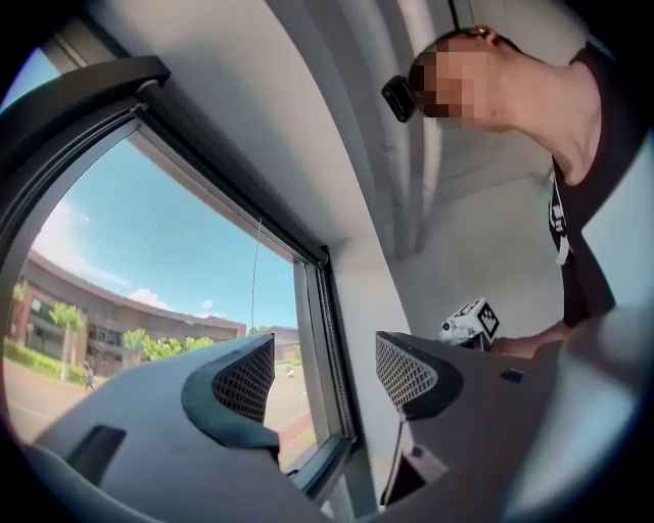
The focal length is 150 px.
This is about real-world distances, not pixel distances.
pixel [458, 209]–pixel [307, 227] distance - 194.7 cm
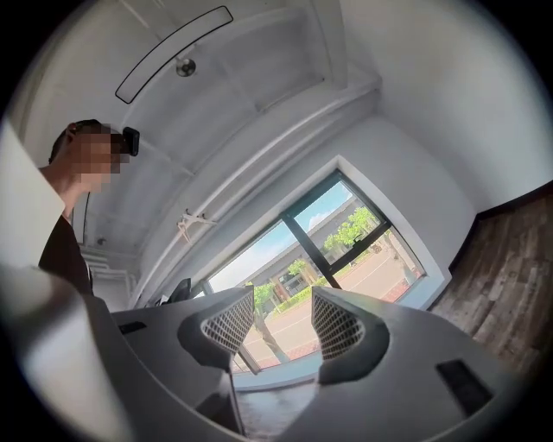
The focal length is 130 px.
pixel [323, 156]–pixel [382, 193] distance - 69.8 cm
